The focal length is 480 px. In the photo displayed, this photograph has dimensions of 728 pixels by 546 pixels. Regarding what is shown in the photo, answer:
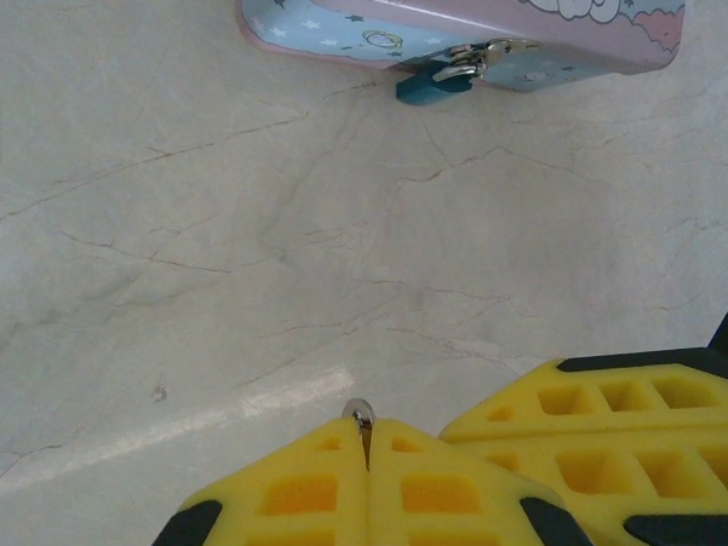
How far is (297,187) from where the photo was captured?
8.04 inches

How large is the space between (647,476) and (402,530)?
0.161 feet

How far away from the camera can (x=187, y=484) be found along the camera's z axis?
0.656 ft

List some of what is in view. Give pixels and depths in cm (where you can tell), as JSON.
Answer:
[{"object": "tin box", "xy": [348, 19]}, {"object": "padlock", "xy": [434, 81], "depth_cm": 19.9}]

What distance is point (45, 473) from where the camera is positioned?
17.3cm

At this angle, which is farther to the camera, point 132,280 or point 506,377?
point 506,377

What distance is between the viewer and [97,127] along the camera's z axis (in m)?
0.165

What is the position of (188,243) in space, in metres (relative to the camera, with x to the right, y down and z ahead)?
(-0.069, -0.011, 0.186)

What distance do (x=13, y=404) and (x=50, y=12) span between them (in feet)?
0.438

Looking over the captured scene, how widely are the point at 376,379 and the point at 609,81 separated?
9.20 inches

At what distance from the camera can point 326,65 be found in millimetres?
202

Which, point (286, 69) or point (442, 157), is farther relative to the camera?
point (442, 157)

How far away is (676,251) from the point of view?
358 millimetres

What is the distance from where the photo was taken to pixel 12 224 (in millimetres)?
157

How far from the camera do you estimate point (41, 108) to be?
6.16 inches

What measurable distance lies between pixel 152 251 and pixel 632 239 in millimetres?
307

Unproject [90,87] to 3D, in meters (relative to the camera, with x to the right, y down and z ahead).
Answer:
(-0.094, -0.064, 0.162)

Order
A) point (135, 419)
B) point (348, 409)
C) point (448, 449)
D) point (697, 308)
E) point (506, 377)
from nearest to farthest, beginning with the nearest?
1. point (448, 449)
2. point (135, 419)
3. point (348, 409)
4. point (506, 377)
5. point (697, 308)
